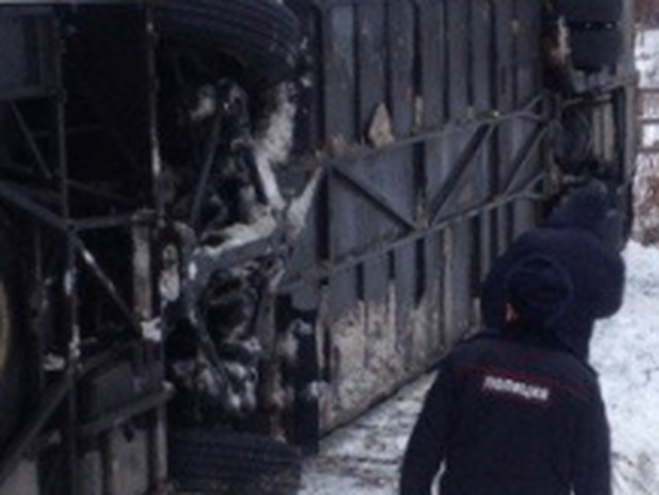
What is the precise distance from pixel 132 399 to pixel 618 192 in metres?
6.05

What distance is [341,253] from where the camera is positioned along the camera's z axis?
21.4ft

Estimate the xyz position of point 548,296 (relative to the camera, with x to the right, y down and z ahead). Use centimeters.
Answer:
(64, 14, 417)

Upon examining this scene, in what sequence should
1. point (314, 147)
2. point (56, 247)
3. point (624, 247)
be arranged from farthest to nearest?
point (624, 247)
point (314, 147)
point (56, 247)

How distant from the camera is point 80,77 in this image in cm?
500

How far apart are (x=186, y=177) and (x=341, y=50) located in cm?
121

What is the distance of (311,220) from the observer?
6.25 metres

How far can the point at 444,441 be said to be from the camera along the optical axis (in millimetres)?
4338

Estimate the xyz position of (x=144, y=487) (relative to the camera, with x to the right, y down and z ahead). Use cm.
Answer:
(-67, 87, 526)

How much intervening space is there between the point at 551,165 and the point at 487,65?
1600 millimetres

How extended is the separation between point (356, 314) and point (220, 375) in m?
1.41

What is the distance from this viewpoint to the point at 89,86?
5.00 metres

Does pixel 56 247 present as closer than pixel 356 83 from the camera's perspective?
Yes

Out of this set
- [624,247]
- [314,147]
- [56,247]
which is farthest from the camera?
[624,247]

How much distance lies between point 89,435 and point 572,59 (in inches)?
214

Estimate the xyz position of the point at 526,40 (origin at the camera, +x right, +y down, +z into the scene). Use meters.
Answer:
(1.23, -1.28, 8.85)

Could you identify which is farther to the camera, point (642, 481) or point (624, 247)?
point (624, 247)

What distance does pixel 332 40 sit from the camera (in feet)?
20.2

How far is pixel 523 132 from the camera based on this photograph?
29.1 ft

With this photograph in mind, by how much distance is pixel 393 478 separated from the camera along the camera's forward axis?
254 inches

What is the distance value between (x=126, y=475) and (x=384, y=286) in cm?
228

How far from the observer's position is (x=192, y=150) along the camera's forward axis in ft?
17.8
